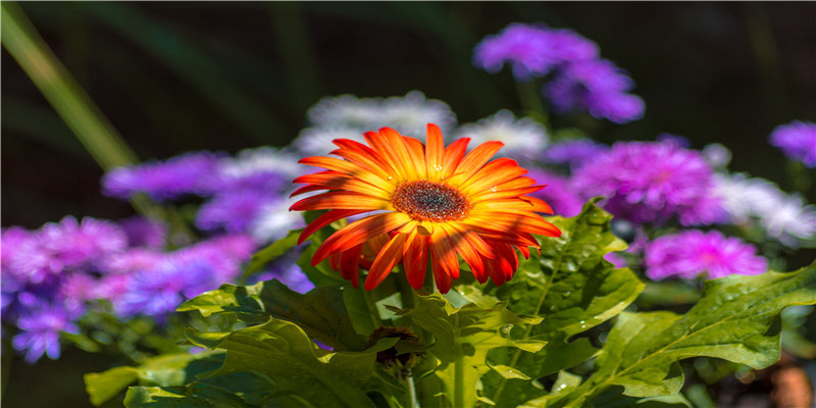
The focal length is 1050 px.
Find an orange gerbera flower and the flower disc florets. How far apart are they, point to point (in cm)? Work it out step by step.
Orange gerbera flower: at (423, 208), depth ≈ 32.8 cm
Flower disc florets: at (429, 201), depth ≈ 33.1 cm
Gap across the image ≈ 0.3 cm
Depth gap = 33.1 − 32.8 = 0.3 cm
Straight-line distance = √(gap across the image² + depth gap²) = √(0.3² + 0.3²) = 0.4 cm
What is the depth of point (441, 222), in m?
0.324
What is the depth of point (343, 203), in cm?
32.2
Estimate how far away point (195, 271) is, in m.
0.487
